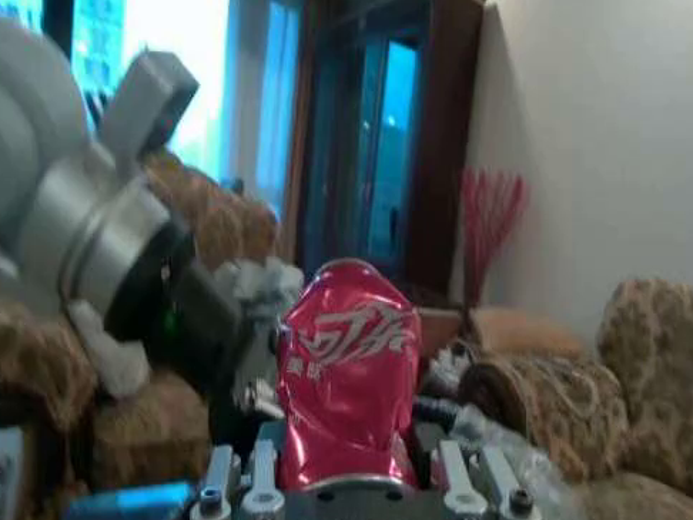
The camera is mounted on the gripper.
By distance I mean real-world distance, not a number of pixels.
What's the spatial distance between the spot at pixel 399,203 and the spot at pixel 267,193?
5.2ft
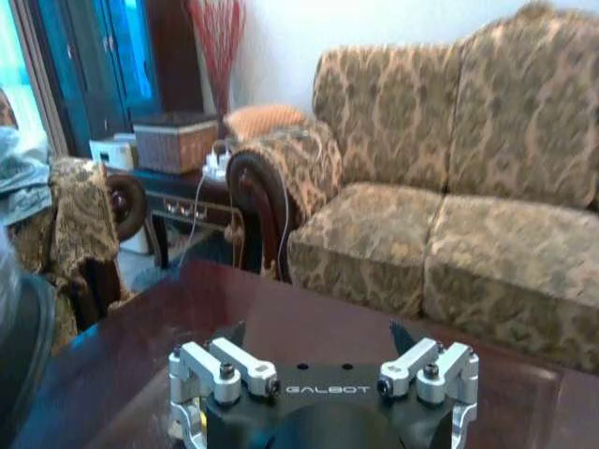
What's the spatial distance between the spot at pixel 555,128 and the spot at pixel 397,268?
2.8ft
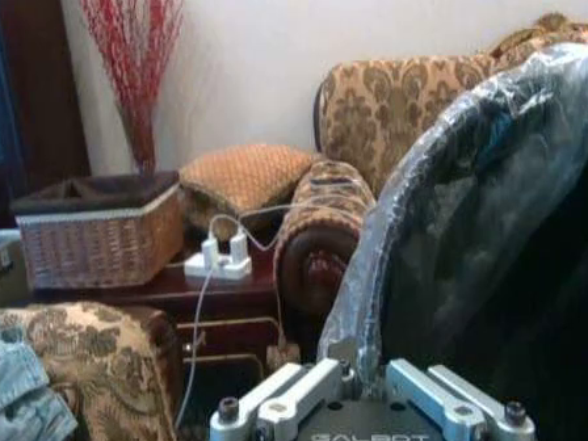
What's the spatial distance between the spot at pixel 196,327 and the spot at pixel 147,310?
1.7ft
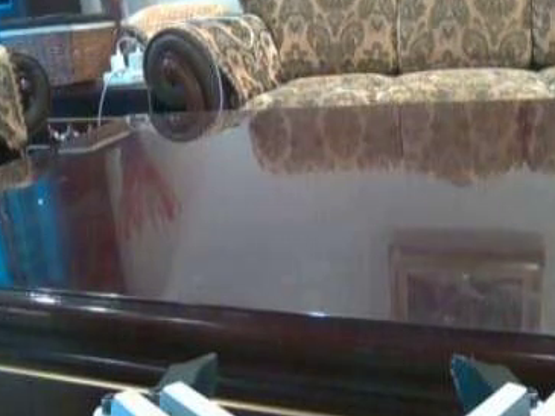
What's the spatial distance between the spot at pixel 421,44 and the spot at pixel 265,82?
2.2ft
